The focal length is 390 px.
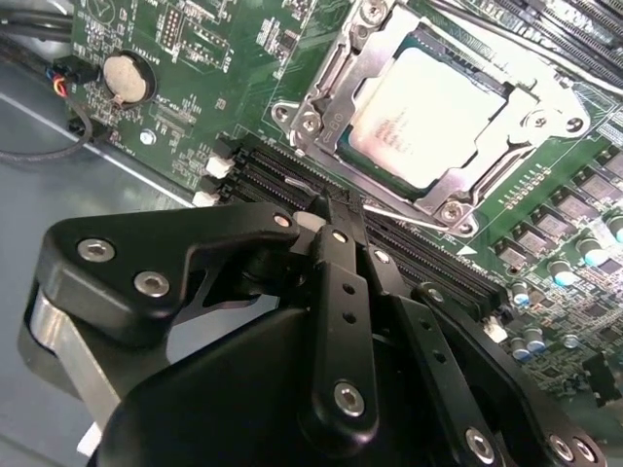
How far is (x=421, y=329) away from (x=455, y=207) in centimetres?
8.2

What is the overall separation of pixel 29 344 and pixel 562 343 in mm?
220

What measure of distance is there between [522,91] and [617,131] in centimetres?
3.9

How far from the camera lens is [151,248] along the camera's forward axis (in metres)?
0.077

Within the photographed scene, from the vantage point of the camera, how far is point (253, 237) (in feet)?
0.323

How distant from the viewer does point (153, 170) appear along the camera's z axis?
0.195 metres

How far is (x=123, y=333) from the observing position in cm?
6.6

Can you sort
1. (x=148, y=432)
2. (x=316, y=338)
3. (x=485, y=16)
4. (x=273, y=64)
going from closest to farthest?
(x=148, y=432) → (x=316, y=338) → (x=485, y=16) → (x=273, y=64)

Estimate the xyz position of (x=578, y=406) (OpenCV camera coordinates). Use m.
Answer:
(0.142, 0.092, 0.202)

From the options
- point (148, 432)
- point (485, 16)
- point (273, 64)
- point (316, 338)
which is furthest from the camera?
point (273, 64)

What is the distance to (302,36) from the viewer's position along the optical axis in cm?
14.3

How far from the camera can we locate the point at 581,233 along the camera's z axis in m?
0.159

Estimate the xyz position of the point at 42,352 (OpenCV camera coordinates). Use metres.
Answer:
(-0.052, 0.024, 0.075)

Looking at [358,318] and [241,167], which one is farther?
[241,167]

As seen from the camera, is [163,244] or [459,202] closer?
[163,244]

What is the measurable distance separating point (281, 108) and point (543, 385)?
20.3 centimetres

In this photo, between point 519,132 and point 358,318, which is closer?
point 358,318

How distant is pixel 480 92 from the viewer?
132 millimetres

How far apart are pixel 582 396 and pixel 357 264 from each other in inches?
6.58

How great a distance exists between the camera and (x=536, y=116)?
13.2 centimetres

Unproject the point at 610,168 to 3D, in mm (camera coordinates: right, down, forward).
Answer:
(107, -22, 135)

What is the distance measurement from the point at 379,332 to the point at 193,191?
0.131 m

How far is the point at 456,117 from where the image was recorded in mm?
138
